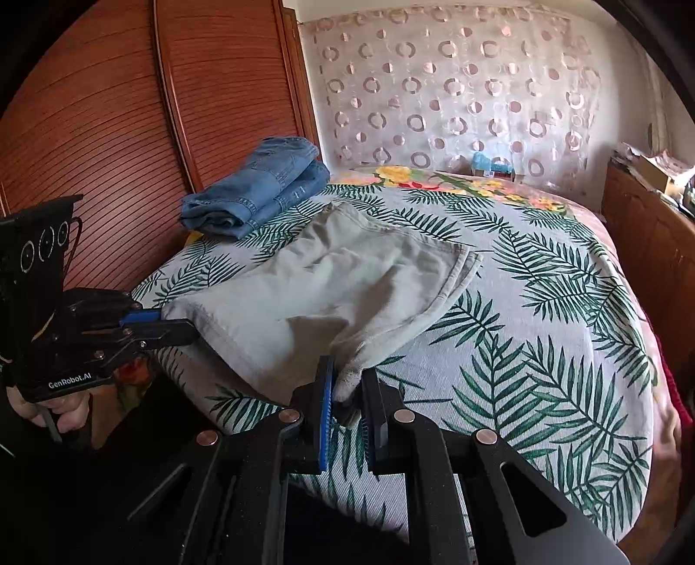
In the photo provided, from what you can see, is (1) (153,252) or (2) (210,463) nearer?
(2) (210,463)

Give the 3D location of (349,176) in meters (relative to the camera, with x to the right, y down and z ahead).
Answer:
(0.032, -0.646, 1.319)

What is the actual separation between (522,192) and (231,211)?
4.437ft

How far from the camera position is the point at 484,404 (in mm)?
169

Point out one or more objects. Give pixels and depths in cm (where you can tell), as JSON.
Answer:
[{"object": "floral cover", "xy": [456, 183], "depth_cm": 119.2}, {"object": "wooden wardrobe", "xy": [130, 109]}]

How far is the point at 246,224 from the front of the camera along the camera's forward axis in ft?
1.338

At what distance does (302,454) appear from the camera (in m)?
0.068

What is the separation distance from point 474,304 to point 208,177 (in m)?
0.999

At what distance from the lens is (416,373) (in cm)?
20.0

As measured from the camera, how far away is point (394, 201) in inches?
17.61

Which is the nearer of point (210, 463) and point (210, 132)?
point (210, 463)

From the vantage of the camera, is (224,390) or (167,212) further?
(167,212)

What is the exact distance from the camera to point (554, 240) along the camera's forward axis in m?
0.308

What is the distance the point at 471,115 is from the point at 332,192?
1790 millimetres

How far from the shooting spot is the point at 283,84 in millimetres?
1013

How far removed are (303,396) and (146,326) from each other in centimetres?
12.0

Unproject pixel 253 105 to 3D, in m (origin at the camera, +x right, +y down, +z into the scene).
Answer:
(-0.392, -0.851, 0.918)

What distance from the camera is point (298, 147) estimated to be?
0.490 meters
